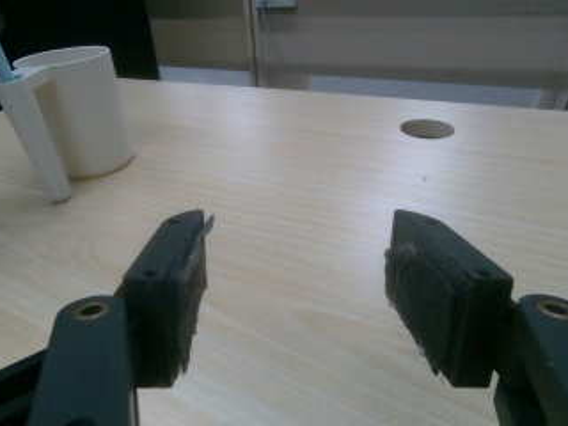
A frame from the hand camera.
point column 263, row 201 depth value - 29.0 cm.
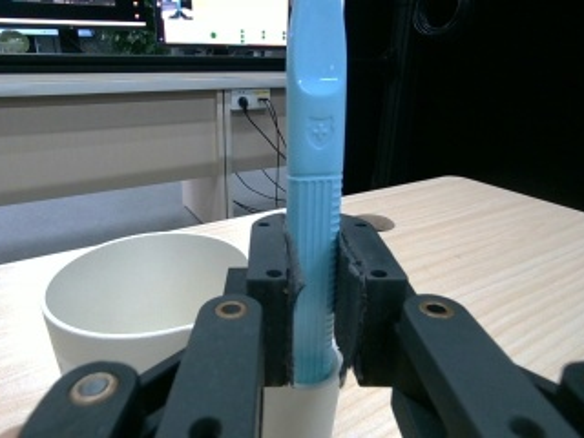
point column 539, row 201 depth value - 51.0 cm.
